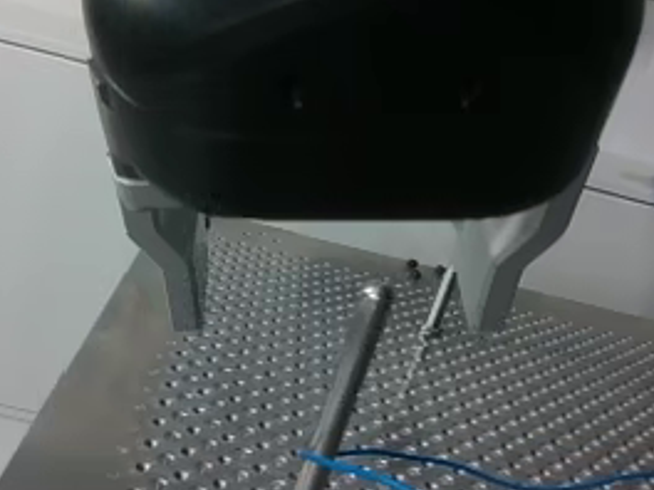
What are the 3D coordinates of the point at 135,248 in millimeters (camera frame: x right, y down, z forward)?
(-321, 6, 1244)

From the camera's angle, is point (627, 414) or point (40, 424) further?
point (627, 414)

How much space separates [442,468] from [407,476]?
0.091 feet

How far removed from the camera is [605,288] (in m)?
1.269

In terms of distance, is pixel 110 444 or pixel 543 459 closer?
pixel 110 444

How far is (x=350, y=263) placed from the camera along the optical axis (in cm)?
72.2

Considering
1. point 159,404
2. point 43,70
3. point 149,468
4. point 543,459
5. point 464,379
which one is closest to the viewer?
point 149,468

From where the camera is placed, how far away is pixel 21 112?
3.798 ft

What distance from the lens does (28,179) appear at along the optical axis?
1198 millimetres

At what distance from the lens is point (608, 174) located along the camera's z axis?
4.183 ft

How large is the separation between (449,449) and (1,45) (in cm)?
96.0

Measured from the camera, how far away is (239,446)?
0.413 meters

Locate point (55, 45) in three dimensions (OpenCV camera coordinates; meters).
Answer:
(-0.406, -0.299, 1.122)

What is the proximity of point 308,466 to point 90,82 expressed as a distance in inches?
38.72

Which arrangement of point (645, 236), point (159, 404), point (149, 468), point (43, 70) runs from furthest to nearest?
point (645, 236), point (43, 70), point (159, 404), point (149, 468)

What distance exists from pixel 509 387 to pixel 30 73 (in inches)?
35.17

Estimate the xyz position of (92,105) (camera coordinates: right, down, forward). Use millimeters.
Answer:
(-362, -217, 1156)

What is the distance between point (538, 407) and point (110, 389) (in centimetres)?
31.1

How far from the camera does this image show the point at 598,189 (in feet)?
3.996

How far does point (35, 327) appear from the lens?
1.300 m

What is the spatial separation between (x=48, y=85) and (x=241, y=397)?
0.848 m

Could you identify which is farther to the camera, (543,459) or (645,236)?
(645,236)

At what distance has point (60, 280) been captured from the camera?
4.149ft
